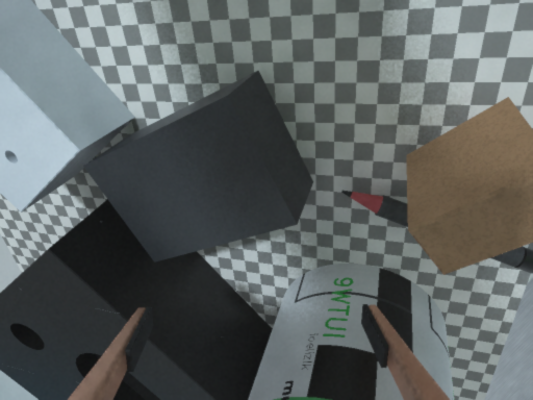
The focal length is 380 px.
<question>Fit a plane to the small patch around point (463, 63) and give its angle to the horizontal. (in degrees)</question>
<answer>0</answer>
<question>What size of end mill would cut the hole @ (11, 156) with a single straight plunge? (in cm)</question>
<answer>0.7</answer>
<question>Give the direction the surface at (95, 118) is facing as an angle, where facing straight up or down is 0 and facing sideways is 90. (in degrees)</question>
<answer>90</answer>
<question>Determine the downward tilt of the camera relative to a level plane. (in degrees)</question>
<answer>54</answer>
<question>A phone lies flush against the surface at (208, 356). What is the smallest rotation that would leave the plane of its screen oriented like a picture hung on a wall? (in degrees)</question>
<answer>0</answer>
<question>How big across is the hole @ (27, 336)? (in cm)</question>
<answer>2.2</answer>
